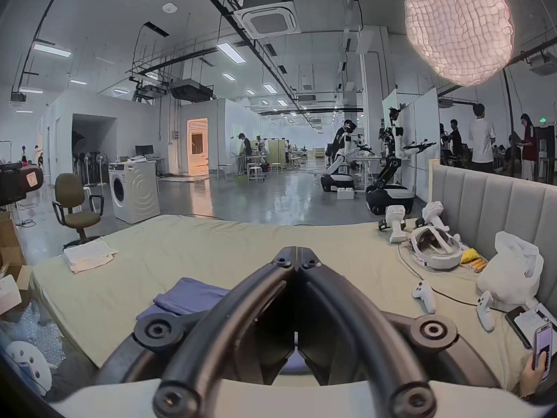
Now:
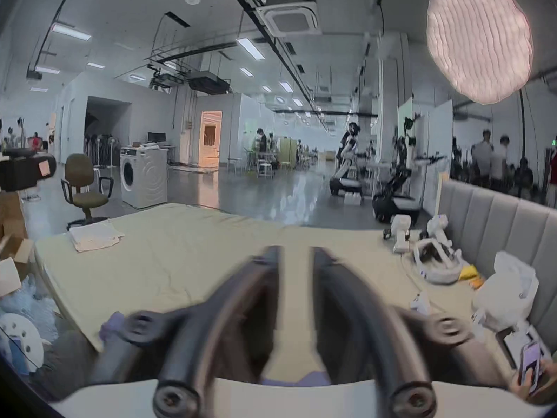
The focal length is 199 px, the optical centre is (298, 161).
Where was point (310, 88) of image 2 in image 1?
[294, 88]
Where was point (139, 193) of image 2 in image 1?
[131, 208]
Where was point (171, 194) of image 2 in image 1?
[163, 206]
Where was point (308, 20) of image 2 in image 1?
[286, 20]
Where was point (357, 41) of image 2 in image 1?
[337, 37]
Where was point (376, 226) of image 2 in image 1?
[371, 218]
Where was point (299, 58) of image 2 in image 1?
[280, 58]
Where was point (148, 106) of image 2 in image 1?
[134, 119]
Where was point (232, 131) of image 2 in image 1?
[219, 138]
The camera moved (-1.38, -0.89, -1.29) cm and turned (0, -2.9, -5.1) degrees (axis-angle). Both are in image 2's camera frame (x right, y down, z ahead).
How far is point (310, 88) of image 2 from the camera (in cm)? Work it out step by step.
Same point in image 1: (294, 88)
Lens distortion: small
With the camera's turn undone = (294, 88) rotated by (0, 2.9, 5.1) degrees = (311, 88)
Shift in x = 311 − 310 = 1 px, too small to triangulate
Estimated depth ≈ 837.0 cm
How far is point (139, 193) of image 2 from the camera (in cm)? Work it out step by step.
Same point in image 1: (131, 208)
Lens distortion: too large to triangulate
Estimated depth ≈ 213.0 cm
